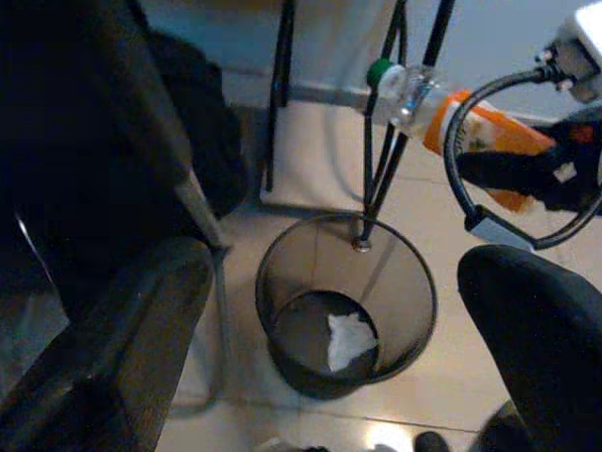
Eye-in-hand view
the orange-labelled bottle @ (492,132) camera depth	28.3 cm
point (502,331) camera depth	8.4 cm
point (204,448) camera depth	65.6 cm
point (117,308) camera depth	6.6 cm
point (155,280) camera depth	7.3 cm
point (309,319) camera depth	75.9 cm
